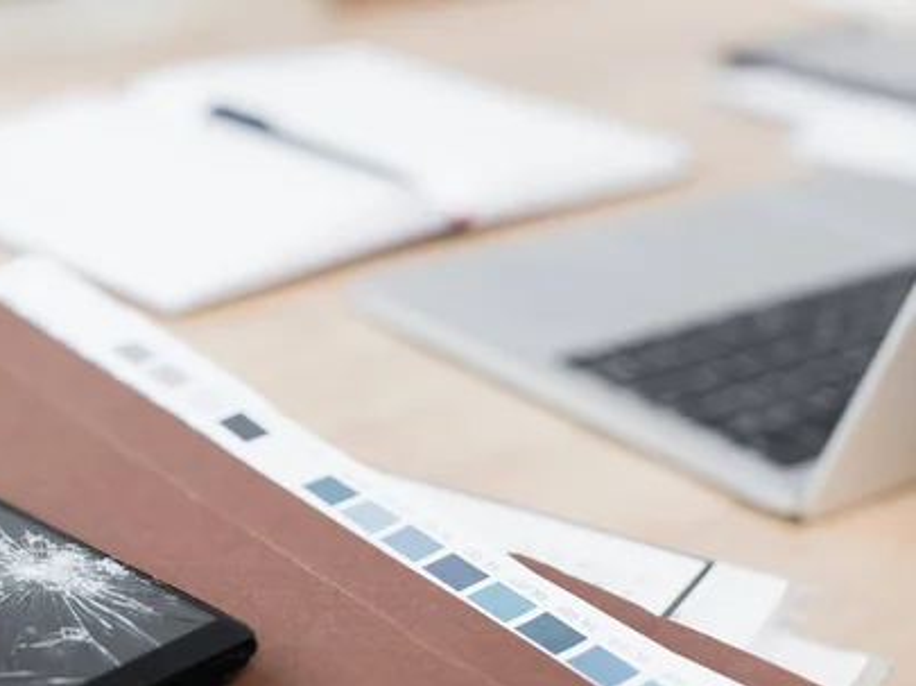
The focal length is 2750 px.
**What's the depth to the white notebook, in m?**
About 0.986 m from the camera.

